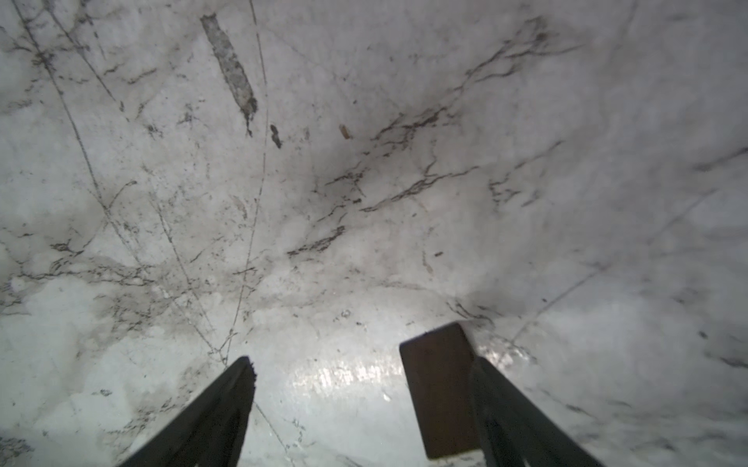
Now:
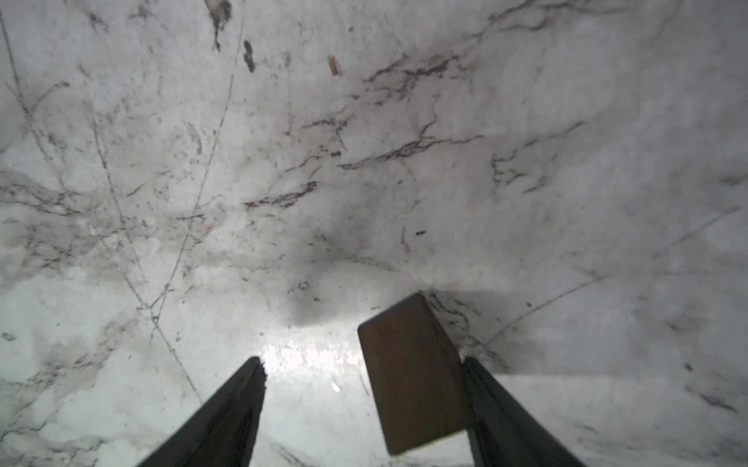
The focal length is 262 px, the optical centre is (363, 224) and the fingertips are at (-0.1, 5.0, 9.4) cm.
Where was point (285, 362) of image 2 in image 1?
[339, 382]
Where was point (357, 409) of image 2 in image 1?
[408, 414]
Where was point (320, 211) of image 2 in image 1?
[350, 249]
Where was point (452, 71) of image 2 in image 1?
[443, 119]
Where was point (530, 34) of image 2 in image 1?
[502, 80]
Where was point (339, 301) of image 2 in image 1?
[378, 321]
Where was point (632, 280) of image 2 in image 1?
[633, 265]
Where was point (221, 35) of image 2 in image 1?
[252, 124]
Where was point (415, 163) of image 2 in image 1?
[424, 198]
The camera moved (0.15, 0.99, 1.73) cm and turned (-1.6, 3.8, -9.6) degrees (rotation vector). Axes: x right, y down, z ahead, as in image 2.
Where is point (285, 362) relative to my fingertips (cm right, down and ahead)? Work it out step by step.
Match in image 1: (339, 382)
Lens distortion: small, but non-square pixels can throw off triangulation
Depth ~ 11.3 cm
Right of the camera ~ -3.4 cm
Down from the camera ~ 5.6 cm
From the fingertips = (right, down, depth) - fingertips = (-3.4, 5.6, 11.3) - (-0.1, 5.0, 9.4) = (-3.3, 0.6, 1.9) cm
Between the fingers? maybe
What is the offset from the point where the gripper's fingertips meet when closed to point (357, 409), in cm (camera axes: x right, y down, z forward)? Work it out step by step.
Match in image 1: (408, 414)
Lens distortion: small
Corrected for the turn = (408, 414) rotated by (1.6, -3.8, 9.6) degrees = (359, 405)
Disparity in y = 405 - 409 = -4 px, too small to triangulate
Depth ~ 11.2 cm
Right of the camera ~ -0.2 cm
Down from the camera ~ 7.4 cm
From the fingertips = (right, down, depth) - fingertips = (-0.2, 7.4, 11.2) - (-0.1, 5.0, 9.4) = (-0.1, 2.4, 1.8) cm
Between the fingers? no
